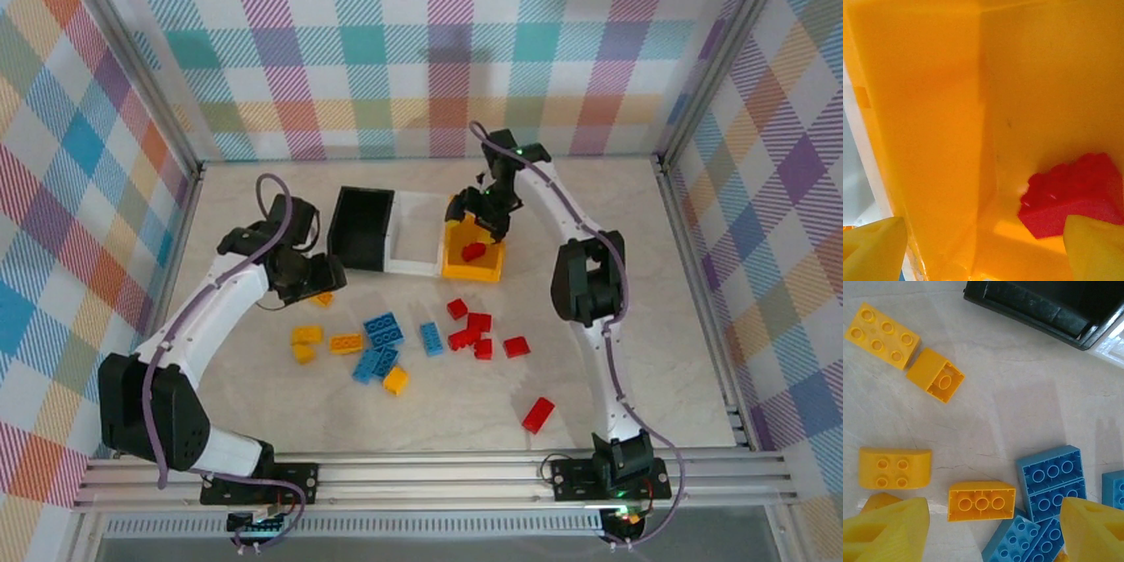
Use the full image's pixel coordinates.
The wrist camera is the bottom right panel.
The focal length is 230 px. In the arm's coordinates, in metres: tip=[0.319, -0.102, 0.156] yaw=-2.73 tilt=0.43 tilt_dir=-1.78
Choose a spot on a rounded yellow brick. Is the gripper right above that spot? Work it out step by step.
Rounded yellow brick: at (894, 467)
Going straight down, the gripper lands at: (957, 444)
Offset right in the image: about -0.056 m
Offset up in the image: about -0.014 m
Image right, in the arm's axes = (cos(yaw), sin(yaw)) = (cos(-2.73), sin(-2.73)) = (-0.916, -0.400)
Image up, in the arm's axes = (-sin(yaw), cos(yaw)) = (0.400, -0.916)
Move = offset right * image right + offset up * image up = -0.056 * (-0.916, -0.400) + (-0.014) * (0.400, -0.916) = (0.046, 0.035) m
New position = tip + move = (0.319, -0.102) + (0.046, 0.035) = (0.365, -0.067) m
Length of the move = sqrt(0.046^2 + 0.035^2) = 0.058 m
Lined up (within 0.02 m)? 0.058 >= 0.02, so no
